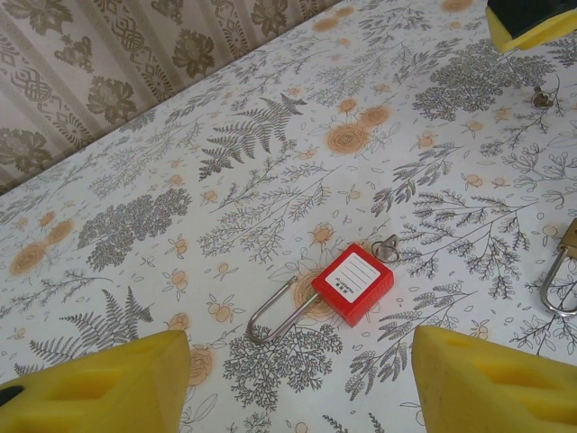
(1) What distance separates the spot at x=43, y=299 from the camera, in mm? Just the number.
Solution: 336
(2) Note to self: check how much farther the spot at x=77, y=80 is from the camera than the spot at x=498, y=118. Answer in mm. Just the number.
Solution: 150
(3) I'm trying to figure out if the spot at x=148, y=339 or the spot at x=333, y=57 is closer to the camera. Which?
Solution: spot at x=148, y=339
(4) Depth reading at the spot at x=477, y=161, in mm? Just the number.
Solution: 305
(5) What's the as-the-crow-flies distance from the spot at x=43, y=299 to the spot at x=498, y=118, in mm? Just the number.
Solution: 468
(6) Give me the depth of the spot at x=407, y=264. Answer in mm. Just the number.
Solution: 263
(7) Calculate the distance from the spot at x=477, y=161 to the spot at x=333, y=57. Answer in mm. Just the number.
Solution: 255
